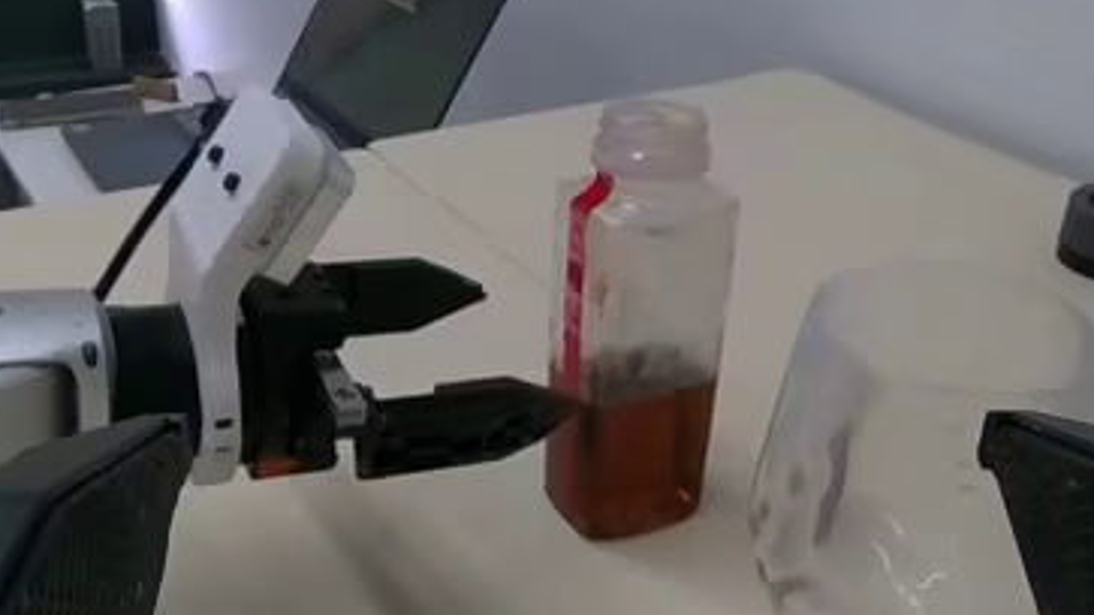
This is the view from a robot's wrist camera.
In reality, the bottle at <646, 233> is 6 cm wide.
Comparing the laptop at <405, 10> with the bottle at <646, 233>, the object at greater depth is the laptop.
